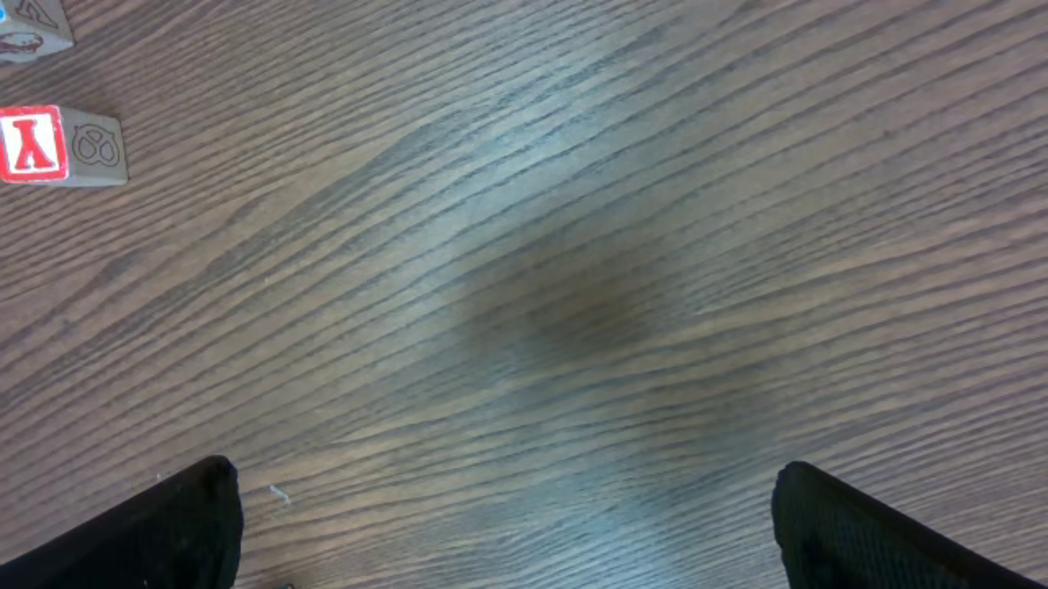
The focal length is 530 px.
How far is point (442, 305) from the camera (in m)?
0.242
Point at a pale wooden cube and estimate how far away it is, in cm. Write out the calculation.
Location: (63, 141)
Opposite edges: (63, 107), (63, 185)
Size in the image = 185 - 107 = 78 px
Real size ≈ 3.2 cm
Depth = focal length * real size / size in the image = 530 * 3.2 / 78 = 21.7 cm
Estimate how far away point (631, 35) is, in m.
0.219
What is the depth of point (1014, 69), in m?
0.210
